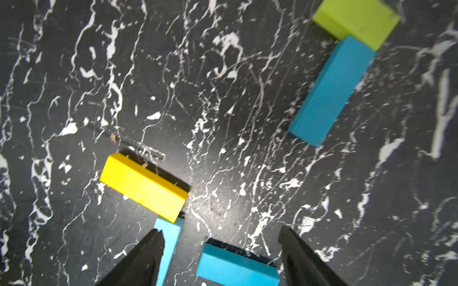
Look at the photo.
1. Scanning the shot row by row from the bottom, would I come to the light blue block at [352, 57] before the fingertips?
No.
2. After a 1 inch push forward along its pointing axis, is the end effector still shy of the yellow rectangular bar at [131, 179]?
Yes
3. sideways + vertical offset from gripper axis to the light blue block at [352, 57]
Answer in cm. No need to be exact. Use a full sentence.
The alignment correction needed for the light blue block at [352, 57] in the end effector's frame is 11 centimetres right and 9 centimetres up.
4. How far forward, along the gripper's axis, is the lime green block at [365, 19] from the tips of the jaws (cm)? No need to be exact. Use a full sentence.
Only counting the approach direction, the lime green block at [365, 19] is forward of the fingertip plane by 10 centimetres.
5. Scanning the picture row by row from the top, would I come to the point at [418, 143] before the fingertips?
Yes.
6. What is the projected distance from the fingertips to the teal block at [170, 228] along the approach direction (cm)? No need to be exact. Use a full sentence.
The forward offset of the teal block at [170, 228] from the gripper's fingertips along the gripper's axis is 5 centimetres.
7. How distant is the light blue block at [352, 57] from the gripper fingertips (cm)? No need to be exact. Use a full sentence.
The distance separating the light blue block at [352, 57] from the fingertips is 17 centimetres.
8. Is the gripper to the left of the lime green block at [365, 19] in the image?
Yes
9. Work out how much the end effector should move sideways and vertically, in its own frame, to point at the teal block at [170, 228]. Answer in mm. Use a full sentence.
In the gripper's frame, pointing the fingers straight at the teal block at [170, 228] calls for a shift of 58 millimetres left and 65 millimetres down.
